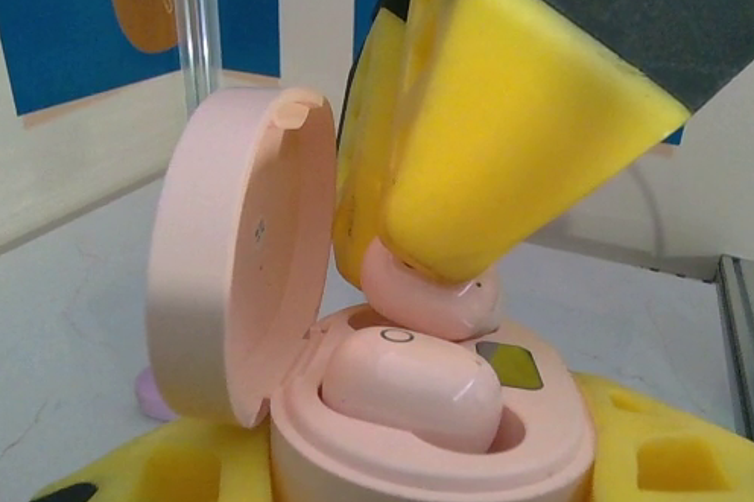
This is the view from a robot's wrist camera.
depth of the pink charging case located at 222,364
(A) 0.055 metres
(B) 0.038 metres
A
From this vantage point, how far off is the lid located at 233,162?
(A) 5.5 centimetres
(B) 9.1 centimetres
A
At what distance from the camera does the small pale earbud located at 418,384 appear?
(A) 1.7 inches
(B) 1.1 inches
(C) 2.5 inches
C
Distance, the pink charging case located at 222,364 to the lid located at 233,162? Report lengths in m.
0.019 metres
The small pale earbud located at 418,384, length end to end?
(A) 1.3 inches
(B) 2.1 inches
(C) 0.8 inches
C
